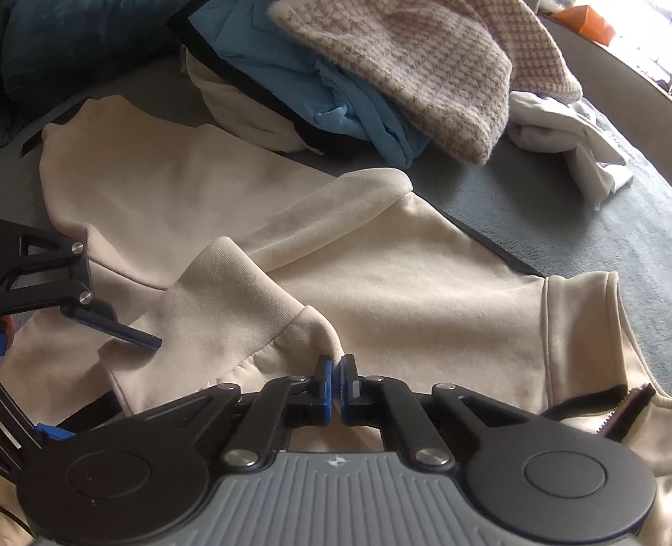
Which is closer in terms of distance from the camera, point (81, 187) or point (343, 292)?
point (343, 292)

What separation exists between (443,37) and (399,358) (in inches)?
12.05

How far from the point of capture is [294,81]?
0.875ft

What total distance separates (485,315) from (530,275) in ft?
0.192

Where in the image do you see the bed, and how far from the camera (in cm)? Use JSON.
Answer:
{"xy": [581, 212], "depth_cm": 26.4}

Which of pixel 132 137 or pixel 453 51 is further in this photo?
pixel 132 137

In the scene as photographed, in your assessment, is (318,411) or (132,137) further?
(132,137)

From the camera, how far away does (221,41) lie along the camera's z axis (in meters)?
0.251

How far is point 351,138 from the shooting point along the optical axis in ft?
0.851

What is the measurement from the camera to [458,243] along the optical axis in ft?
0.704

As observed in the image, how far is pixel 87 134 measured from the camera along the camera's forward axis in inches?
11.87

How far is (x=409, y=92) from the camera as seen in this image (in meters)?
0.235

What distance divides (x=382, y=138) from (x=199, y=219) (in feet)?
0.515

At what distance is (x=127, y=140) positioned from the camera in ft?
0.949

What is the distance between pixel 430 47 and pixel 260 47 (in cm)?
16.5

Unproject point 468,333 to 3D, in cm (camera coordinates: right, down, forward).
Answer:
(7.6, 3.4, 17.4)

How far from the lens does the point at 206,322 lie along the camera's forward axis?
16.5cm

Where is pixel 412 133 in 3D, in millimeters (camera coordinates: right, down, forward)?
(65, -121, 260)
